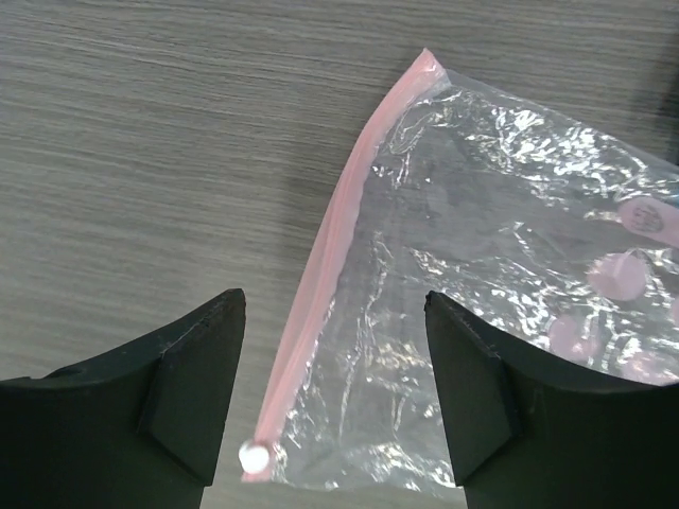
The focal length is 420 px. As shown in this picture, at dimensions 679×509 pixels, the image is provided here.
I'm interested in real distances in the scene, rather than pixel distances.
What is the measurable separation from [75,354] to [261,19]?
0.248 metres

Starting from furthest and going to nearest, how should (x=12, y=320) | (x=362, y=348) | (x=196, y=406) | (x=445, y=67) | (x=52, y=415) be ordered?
(x=12, y=320) → (x=362, y=348) → (x=445, y=67) → (x=196, y=406) → (x=52, y=415)

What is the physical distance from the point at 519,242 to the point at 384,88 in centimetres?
11.7

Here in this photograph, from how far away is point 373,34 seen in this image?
235 millimetres

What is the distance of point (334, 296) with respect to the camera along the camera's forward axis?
0.255 meters

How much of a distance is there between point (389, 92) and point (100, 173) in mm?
188

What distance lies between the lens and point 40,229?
27.2 cm

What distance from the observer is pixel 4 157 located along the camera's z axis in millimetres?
269

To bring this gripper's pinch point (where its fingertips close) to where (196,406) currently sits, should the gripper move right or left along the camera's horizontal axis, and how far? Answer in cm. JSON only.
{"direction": "left", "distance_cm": 3.3}

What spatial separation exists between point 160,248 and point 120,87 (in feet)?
0.337

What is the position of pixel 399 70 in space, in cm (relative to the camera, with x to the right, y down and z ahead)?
(3.3, -10.5, 23.5)

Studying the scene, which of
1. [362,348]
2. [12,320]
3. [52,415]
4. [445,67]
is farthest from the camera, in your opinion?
[12,320]

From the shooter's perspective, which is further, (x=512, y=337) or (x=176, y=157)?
(x=176, y=157)

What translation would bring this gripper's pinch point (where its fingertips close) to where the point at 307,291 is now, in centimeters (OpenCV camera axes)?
(-1.8, 0.5, 10.7)

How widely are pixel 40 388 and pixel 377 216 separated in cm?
20.8

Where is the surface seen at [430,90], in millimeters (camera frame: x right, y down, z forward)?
(50, -92, 234)

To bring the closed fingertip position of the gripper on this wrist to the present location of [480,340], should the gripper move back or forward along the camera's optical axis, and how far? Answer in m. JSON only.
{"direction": "back", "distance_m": 0.050}

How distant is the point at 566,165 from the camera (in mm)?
230

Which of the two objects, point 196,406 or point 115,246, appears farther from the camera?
point 115,246

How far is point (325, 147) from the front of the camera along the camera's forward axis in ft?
0.804

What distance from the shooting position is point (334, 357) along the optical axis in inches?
10.19

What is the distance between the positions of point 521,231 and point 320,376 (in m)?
0.149

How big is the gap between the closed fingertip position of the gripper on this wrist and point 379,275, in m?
0.104

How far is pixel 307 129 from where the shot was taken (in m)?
0.245

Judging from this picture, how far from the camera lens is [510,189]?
236 mm

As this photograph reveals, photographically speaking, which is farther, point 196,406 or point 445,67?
point 445,67

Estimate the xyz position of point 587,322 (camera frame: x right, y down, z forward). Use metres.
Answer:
(0.142, 0.040, 0.238)
